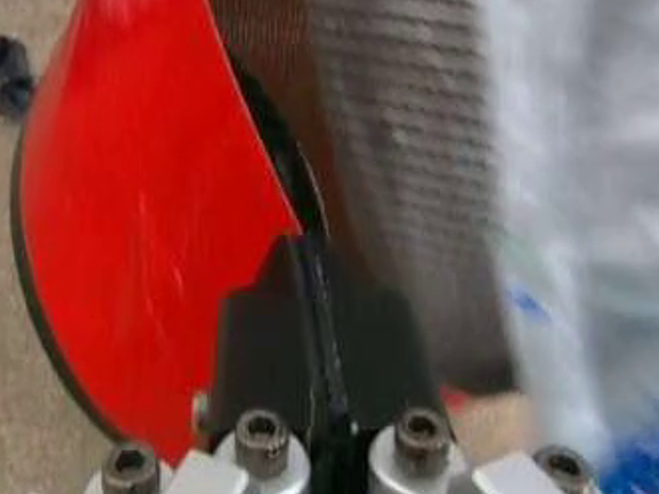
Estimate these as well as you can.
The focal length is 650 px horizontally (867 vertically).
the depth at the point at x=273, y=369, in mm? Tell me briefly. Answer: 104 millimetres or so.
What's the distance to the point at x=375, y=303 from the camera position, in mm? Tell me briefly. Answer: Depth: 120 millimetres.
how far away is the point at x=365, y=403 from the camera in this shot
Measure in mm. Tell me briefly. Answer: Maybe 100 millimetres.
